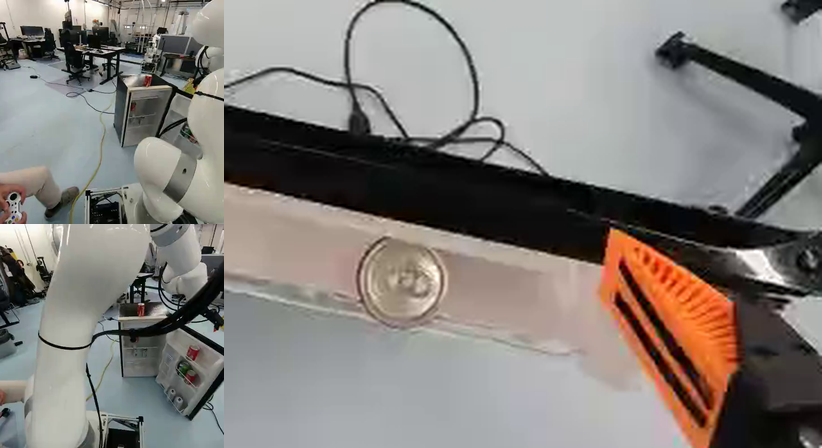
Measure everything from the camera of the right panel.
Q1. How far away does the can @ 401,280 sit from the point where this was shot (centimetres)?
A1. About 32.7 centimetres.

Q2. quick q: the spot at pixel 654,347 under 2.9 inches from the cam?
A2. No.

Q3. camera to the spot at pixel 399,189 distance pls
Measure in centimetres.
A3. 26.2 centimetres or so.

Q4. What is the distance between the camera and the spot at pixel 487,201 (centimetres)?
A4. The depth is 27.2 centimetres.

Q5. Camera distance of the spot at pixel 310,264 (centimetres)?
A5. Approximately 39.4 centimetres.

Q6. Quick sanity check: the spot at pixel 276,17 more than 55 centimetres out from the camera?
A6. Yes.

